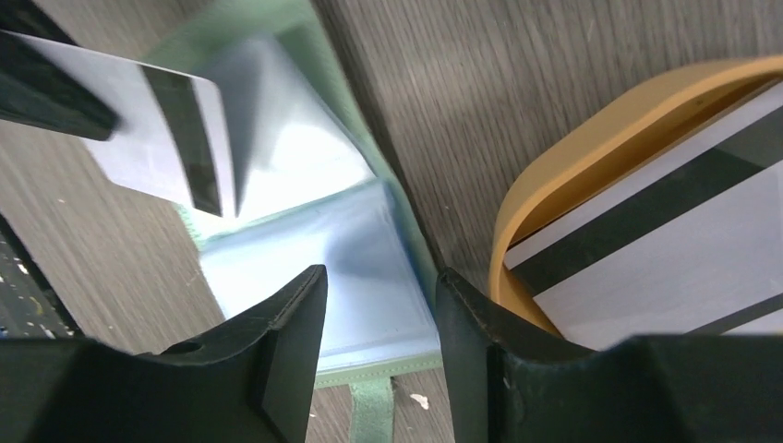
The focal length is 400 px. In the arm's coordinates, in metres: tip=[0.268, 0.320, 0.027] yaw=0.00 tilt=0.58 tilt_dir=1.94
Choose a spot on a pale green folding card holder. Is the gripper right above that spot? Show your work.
Pale green folding card holder: at (232, 18)
Going straight down, the gripper lands at: (383, 266)
Offset right in the image ≈ -0.056 m
Offset up in the image ≈ 0.090 m
Image right, in the arm's axes = (cos(yaw), sin(yaw)) = (cos(0.00), sin(0.00)) = (1.000, 0.000)
Image up, in the arm's axes = (-sin(yaw), cos(yaw)) = (0.000, 1.000)
Move = offset right × image right + offset up × image up = -0.056 × (1.000, 0.000) + 0.090 × (0.000, 1.000) = (-0.056, 0.090) m
New position = tip + move = (0.268, 0.320) + (-0.056, 0.090) = (0.212, 0.410) m
Distance to move = √((-0.056)² + 0.090²) = 0.106 m
Lined up (within 0.02 m)? 0.106 ≥ 0.02, so no
